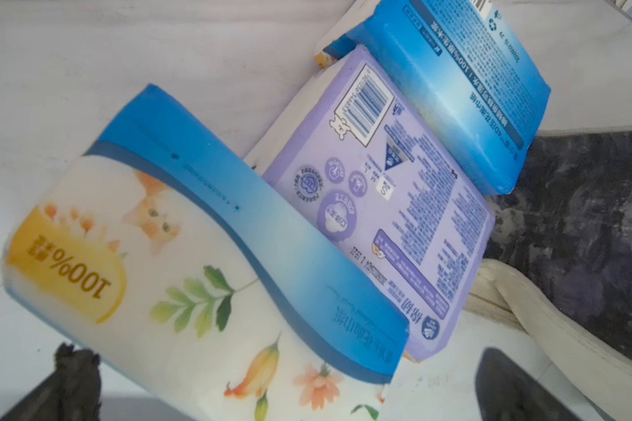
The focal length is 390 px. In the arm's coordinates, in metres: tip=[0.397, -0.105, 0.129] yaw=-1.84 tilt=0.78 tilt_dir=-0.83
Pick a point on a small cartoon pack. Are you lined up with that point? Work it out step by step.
Small cartoon pack: at (210, 296)
Going straight down, the gripper lands at: (248, 342)
Offset right in the image ≈ -0.012 m
Offset up in the image ≈ 0.014 m
Image right, in the arm's axes = (cos(yaw), sin(yaw)) = (cos(-1.84), sin(-1.84)) = (-0.266, -0.964)
Image up, in the arm's axes = (-sin(yaw), cos(yaw)) = (0.964, -0.266)
Move = offset right × image right + offset up × image up = -0.012 × (-0.266, -0.964) + 0.014 × (0.964, -0.266) = (0.017, 0.008) m
Goal = tip + move = (0.397, -0.105) + (0.017, 0.008) = (0.414, -0.097) m
Length of the move = √(0.017² + 0.008²) = 0.019 m
Lined up (within 0.02 m)? 0.019 < 0.02, so yes
